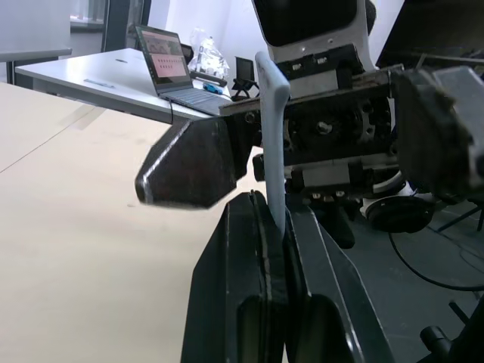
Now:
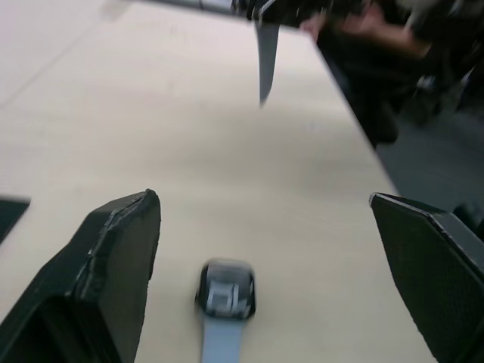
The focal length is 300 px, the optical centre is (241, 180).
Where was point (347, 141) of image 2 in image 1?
hidden
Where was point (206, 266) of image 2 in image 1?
out of view
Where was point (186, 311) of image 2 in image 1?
out of view
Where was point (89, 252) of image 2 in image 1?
on the gripper
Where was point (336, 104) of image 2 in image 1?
hidden
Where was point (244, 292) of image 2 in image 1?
out of view
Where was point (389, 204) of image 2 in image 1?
on the gripper
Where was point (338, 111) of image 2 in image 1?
hidden
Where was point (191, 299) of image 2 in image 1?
out of view
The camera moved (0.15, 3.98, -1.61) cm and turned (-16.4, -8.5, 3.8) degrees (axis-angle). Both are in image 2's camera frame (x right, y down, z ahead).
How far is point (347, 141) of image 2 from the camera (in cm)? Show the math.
In image 1: hidden, so can't triangulate
Depth by eye: about 37.9 cm
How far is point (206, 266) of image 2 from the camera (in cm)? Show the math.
In image 1: out of view, so can't triangulate
Depth by eye: about 20.1 cm
